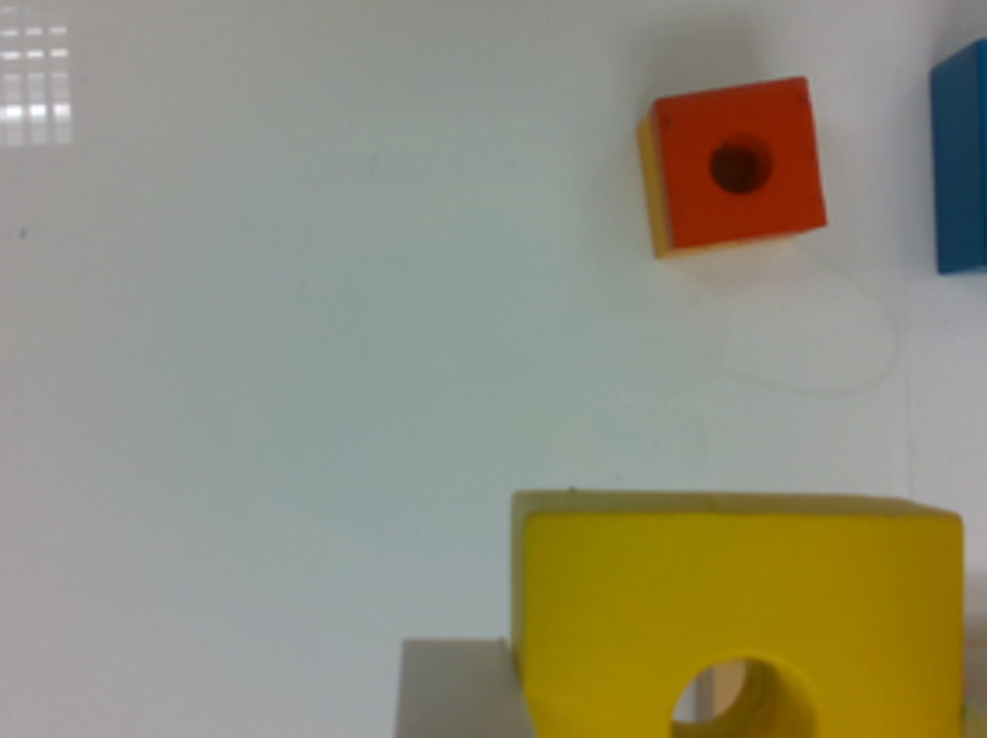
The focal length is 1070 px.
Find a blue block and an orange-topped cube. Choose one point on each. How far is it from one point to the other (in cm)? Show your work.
Blue block: at (971, 85), depth: about 28.9 cm
Orange-topped cube: at (729, 155), depth: about 29.5 cm
Offset across the image: about 6.5 cm
Depth offset = 29.5 - 28.9 = 0.6 cm
Straight-line distance = sqrt(offset across the image^2 + depth offset^2) = sqrt(6.5^2 + 0.6^2) = 6.5 cm
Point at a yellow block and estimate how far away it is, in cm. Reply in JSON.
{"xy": [638, 589], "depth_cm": 11.7}
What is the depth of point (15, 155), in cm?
31.4
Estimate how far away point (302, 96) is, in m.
0.313
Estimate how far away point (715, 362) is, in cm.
31.5
